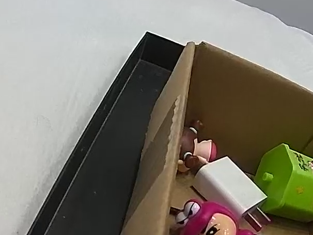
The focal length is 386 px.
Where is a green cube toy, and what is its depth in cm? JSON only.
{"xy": [296, 183], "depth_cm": 27.8}
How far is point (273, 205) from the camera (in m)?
0.286
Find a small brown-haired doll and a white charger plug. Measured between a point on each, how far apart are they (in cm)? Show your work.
Small brown-haired doll: at (198, 147), depth: about 30.2 cm
White charger plug: at (232, 191), depth: about 28.1 cm
Difference across the image: about 4.0 cm
Depth difference = 30.2 - 28.1 = 2.1 cm
Straight-line distance = sqrt(difference across the image^2 + depth difference^2) = sqrt(4.0^2 + 2.1^2) = 4.5 cm
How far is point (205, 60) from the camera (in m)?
0.273
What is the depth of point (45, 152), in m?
0.291
